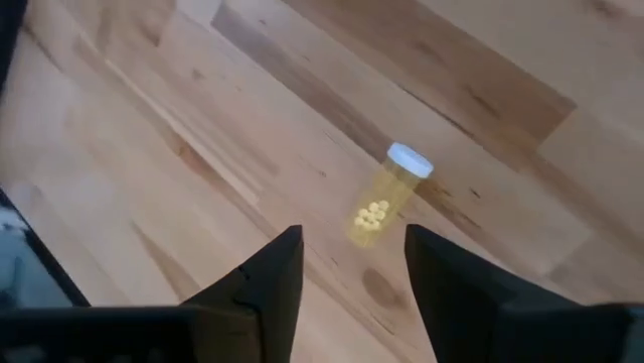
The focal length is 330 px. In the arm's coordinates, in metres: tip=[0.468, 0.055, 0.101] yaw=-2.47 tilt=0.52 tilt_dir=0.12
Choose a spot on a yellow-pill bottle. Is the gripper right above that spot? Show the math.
Yellow-pill bottle: pixel (406, 167)
Where the gripper would land: (418, 197)
Error right in the image: about -0.006 m
Error up in the image: about 0.019 m
Image right, in the arm's axes = (cos(yaw), sin(yaw)) = (cos(-2.47), sin(-2.47)) = (-0.783, -0.622)
Image up, in the arm's axes = (-sin(yaw), cos(yaw)) = (0.622, -0.783)
Move = error right * image right + error up * image up = -0.006 * (-0.783, -0.622) + 0.019 * (0.622, -0.783) = (0.017, -0.011) m
New position = tip + move = (0.468, 0.055) + (0.017, -0.011) = (0.485, 0.044) m
Length of the move = sqrt(0.017^2 + (-0.011)^2) = 0.02025 m
Lined up (within 0.02 m)? 0.02025 >= 0.02, so no
